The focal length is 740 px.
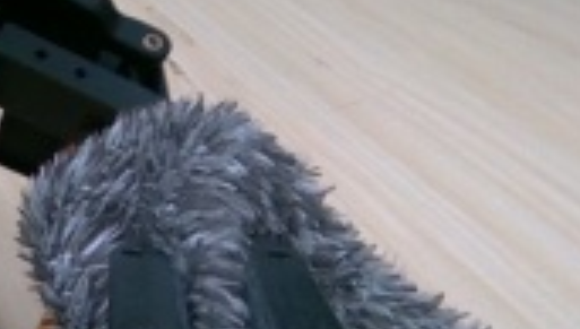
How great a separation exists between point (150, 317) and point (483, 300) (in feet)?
0.849

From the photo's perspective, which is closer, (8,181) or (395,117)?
(8,181)

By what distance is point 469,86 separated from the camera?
1.503 feet

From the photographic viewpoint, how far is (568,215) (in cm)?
37.2

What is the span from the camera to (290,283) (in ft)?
0.298

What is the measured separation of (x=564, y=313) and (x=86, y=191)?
0.253 metres

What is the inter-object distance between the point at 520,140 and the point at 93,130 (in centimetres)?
29.0

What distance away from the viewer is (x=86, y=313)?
3.70 inches

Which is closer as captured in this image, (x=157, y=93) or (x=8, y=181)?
(x=157, y=93)

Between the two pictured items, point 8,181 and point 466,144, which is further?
point 466,144

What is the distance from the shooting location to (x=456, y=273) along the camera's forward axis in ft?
1.075

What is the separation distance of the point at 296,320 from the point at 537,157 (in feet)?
1.137

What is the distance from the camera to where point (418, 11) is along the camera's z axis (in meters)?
0.532

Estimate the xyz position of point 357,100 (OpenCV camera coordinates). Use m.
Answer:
(0.035, -0.035, 0.433)

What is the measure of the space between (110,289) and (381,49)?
0.414 m

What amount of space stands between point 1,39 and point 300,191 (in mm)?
83

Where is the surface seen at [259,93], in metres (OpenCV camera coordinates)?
(-0.019, -0.039, 0.425)

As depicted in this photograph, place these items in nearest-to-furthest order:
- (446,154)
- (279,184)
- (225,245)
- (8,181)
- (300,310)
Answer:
(300,310)
(225,245)
(279,184)
(8,181)
(446,154)

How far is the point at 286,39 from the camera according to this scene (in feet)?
1.577

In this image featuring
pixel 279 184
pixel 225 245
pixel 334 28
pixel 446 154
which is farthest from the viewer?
pixel 334 28

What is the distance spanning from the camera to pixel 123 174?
0.395 ft

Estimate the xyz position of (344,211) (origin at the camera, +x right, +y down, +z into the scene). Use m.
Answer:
(0.023, 0.022, 0.350)

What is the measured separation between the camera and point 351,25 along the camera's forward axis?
0.507 m
